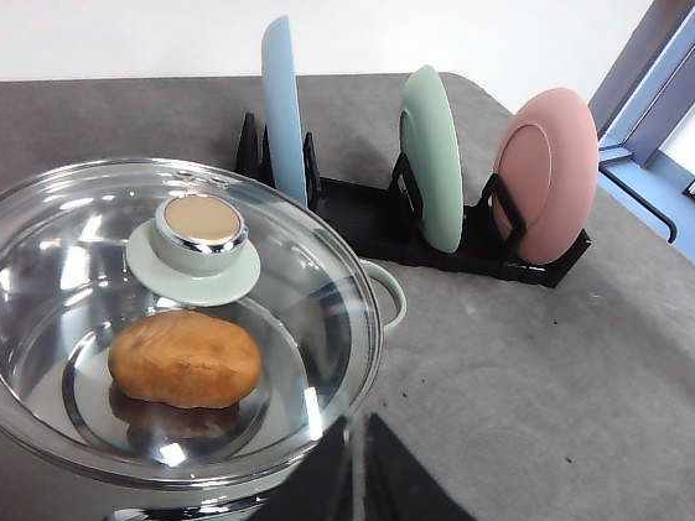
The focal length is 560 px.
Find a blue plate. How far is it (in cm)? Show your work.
Location: (281, 104)
Endpoints: (264, 114), (298, 110)
Size in the image = sqrt((298 - 264)^2 + (114 - 110)^2) = 34 px
Physical size ≈ 3.0 cm
Distance = focal length * physical size / size in the image = 560 * 3.0 / 34 = 49.4 cm
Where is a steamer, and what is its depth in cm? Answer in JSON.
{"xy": [27, 496], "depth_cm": 27.4}
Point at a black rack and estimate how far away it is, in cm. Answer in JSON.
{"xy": [374, 217], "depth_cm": 68.4}
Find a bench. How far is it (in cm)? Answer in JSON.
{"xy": [548, 410], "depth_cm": 56.2}
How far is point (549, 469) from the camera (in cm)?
50.8
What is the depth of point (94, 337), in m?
0.402
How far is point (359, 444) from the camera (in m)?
0.112
